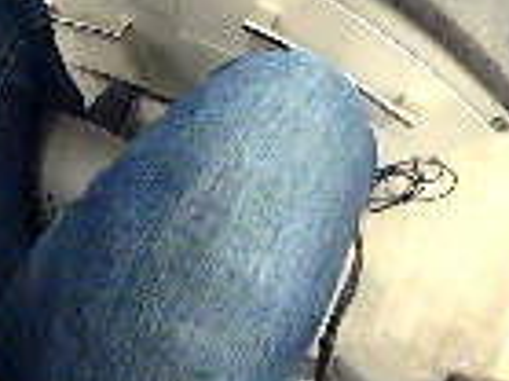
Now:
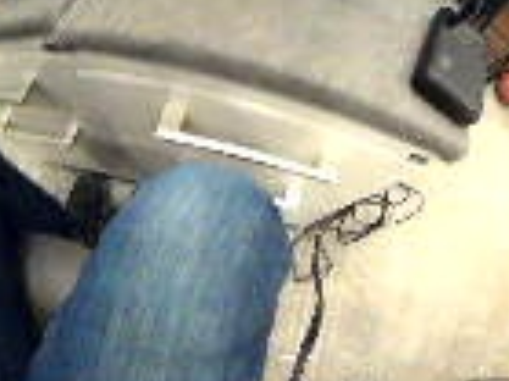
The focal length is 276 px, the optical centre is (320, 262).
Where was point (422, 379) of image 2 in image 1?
[411, 360]
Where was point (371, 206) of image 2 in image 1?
[401, 178]
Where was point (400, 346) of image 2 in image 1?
[398, 323]
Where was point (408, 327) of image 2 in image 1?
[408, 306]
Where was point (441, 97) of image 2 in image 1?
out of view
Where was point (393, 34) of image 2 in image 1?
[502, 5]
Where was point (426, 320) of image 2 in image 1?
[426, 304]
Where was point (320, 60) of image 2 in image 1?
out of view
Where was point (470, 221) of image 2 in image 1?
[486, 218]
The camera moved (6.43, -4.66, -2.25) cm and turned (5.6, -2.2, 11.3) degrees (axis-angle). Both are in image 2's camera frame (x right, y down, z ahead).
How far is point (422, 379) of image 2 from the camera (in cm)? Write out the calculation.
In image 1: (411, 360)
Lens distortion: too large to triangulate
Estimated depth ≈ 86.7 cm
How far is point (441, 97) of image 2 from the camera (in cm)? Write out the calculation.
In image 1: out of view, so can't triangulate
Estimated depth ≈ 20.0 cm
